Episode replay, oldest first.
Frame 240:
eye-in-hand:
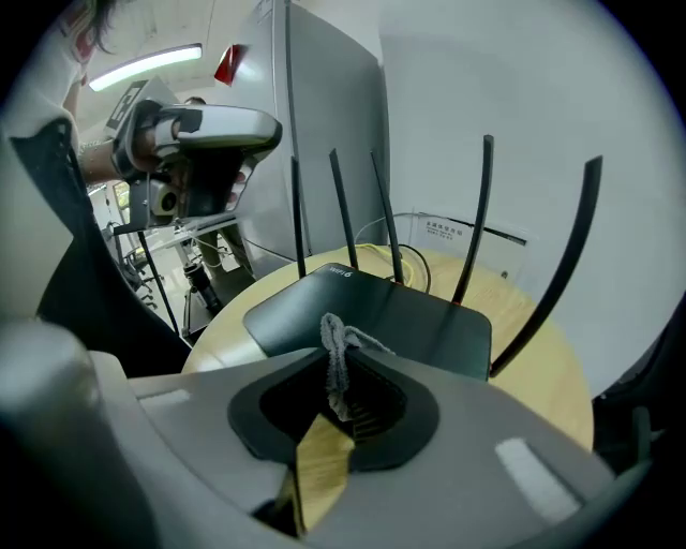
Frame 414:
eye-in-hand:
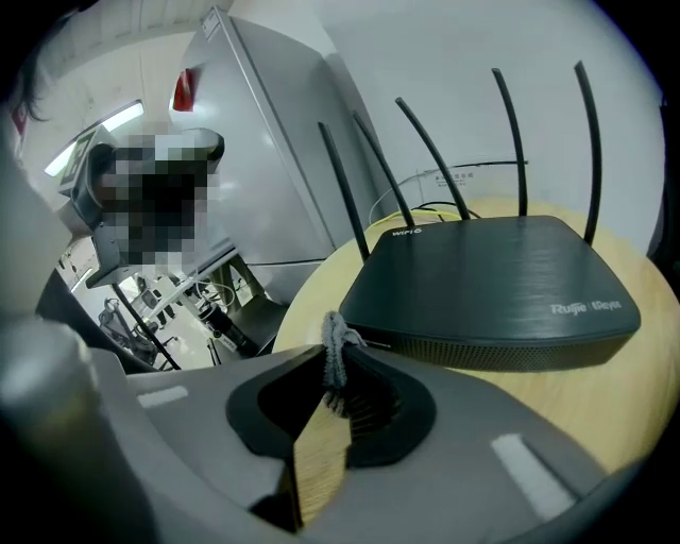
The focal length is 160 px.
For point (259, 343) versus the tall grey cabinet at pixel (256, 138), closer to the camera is the tall grey cabinet at pixel (256, 138).
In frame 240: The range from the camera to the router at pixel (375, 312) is 166 millimetres.
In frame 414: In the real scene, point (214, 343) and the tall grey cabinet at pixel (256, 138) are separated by 791 millimetres, point to point.
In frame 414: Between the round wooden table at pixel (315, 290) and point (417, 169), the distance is 435 millimetres.
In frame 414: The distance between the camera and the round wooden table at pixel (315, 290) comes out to 244 millimetres.
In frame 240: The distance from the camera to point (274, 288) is 287 millimetres.
